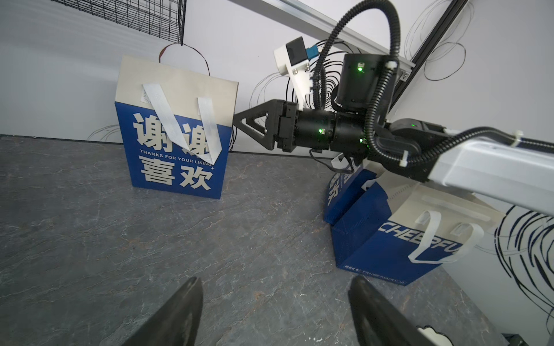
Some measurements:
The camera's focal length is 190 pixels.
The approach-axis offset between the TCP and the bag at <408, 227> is 23 cm.
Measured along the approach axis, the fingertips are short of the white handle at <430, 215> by 22 cm.
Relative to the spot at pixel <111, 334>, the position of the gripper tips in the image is higher.
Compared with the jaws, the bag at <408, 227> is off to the right.
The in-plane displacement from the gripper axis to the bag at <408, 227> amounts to 26 cm right and 17 cm down.
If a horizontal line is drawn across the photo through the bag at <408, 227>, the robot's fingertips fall below it.
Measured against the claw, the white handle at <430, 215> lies right.
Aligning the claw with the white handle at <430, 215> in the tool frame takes 29 cm right and 14 cm down.
